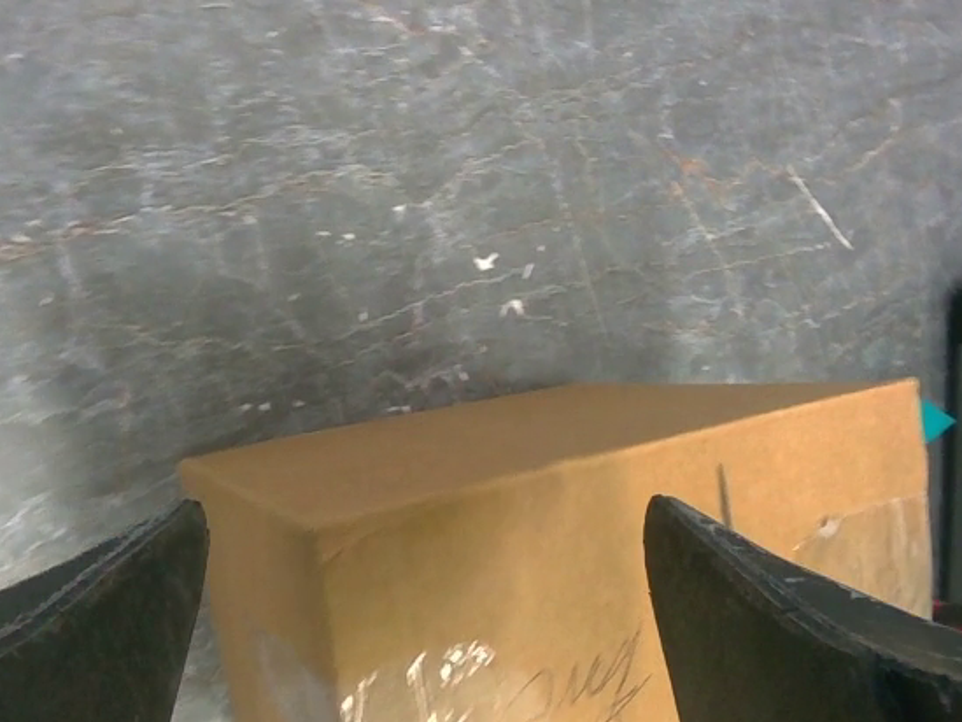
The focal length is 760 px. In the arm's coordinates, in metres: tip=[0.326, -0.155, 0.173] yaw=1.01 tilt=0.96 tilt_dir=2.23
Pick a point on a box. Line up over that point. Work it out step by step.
Box: at (444, 656)
Going straight down, the gripper lands at: (416, 515)
Error right in the picture ~ 0.007 m
Error up in the picture ~ -0.030 m
Picture right, in the arm's axes = (cos(yaw), sin(yaw)) = (cos(1.01), sin(1.01)) = (0.532, 0.847)
Picture up, in the arm's axes = (-sin(yaw), cos(yaw)) = (-0.847, 0.532)
Move = error right * picture right + error up * picture up = 0.007 * (0.532, 0.847) + (-0.030) * (-0.847, 0.532) = (0.029, -0.010) m
New position = tip + move = (0.326, -0.155) + (0.029, -0.010) = (0.355, -0.165) m
Length of the move = sqrt(0.029**2 + (-0.010)**2) = 0.031 m
Lined up before moving (within 0.02 m)? 0.031 >= 0.02, so no
